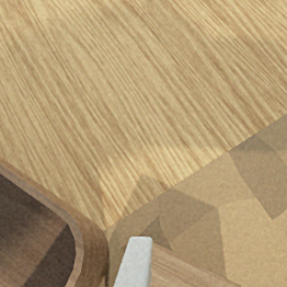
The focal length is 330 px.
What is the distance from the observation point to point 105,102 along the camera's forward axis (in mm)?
293

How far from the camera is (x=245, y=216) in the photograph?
249 millimetres

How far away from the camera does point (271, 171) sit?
0.257m

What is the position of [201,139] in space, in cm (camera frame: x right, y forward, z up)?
(5.0, 27.3, 0.4)

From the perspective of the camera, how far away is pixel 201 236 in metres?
0.248

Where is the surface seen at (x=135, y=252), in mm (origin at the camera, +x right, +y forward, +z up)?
(-2, 109, -34)

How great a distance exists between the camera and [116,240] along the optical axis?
254mm

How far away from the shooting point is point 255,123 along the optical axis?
27.2cm

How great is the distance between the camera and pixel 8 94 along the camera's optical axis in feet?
1.002

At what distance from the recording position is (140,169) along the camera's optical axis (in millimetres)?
270

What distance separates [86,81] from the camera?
11.88 inches
